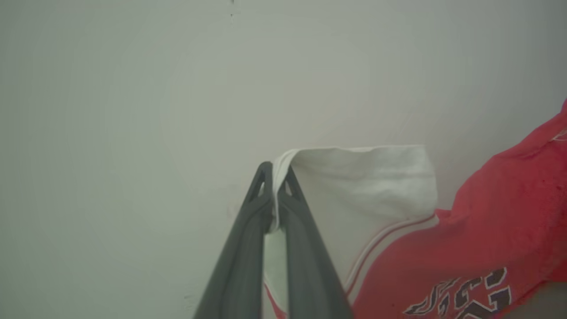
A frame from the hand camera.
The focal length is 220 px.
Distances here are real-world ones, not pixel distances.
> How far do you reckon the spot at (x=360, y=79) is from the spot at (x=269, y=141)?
156 millimetres.
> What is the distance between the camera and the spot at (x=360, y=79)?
304 millimetres.
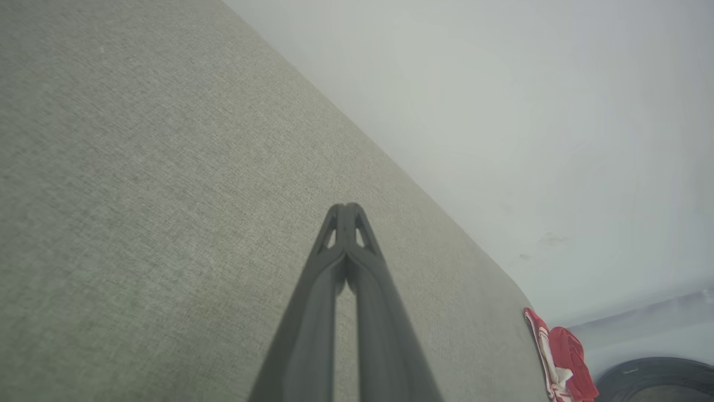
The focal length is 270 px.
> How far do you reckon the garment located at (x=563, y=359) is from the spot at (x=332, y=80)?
698 millimetres.
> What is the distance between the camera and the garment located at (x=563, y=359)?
465 millimetres.
